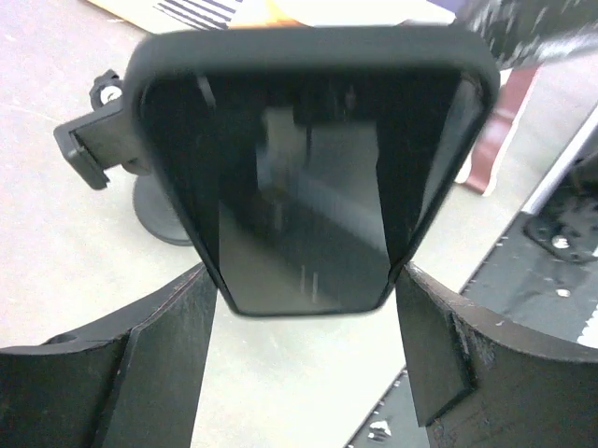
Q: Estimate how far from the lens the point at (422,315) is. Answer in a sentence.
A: From the viewpoint of this photo, the point at (422,315) is 4.4 inches away.
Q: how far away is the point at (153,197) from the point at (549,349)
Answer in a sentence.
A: The straight-line distance between the point at (549,349) and the point at (153,197) is 14.7 inches.
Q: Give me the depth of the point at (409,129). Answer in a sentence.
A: The estimated depth of the point at (409,129) from the camera is 2.8 inches.
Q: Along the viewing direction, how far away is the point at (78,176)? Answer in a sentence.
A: From the lens, the point at (78,176) is about 15.4 inches away.
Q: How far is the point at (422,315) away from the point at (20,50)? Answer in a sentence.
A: The point at (422,315) and the point at (20,50) are 21.5 inches apart.
